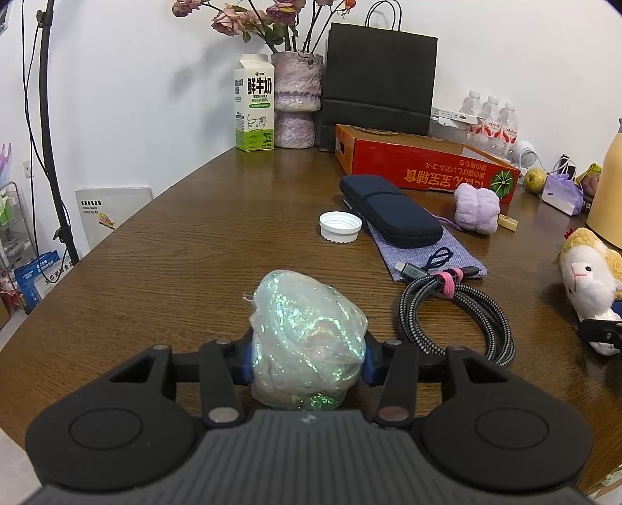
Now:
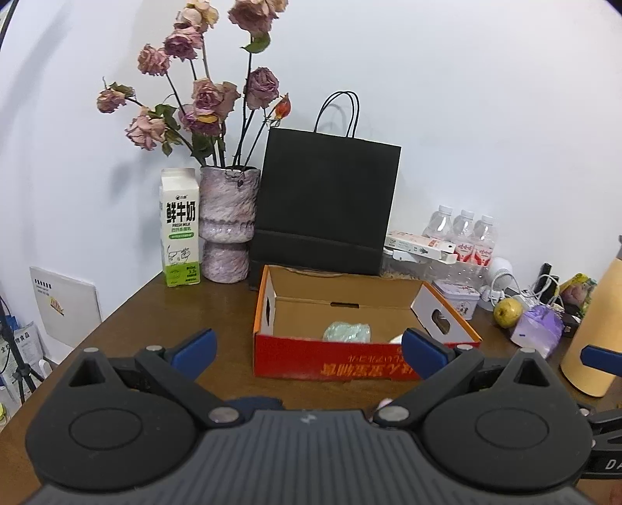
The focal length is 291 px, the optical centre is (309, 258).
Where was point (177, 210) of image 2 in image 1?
[256, 84]
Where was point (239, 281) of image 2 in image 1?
[308, 147]
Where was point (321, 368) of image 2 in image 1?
[404, 174]
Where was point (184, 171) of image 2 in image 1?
[258, 56]
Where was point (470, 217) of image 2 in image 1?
[495, 102]
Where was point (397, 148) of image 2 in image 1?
[435, 39]
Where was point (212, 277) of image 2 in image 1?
[285, 144]
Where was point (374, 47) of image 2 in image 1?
out of view
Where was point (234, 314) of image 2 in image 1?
[314, 160]
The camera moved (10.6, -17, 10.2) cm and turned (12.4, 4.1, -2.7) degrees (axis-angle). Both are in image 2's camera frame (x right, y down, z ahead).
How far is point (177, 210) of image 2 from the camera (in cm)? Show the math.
Same point in image 1: (256, 84)
Lens distortion: too large to triangulate
Depth by eye ≈ 49.9 cm
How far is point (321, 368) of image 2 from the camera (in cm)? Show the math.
Same point in image 1: (404, 174)
Lens distortion: too large to triangulate
Depth by eye ≈ 35.0 cm
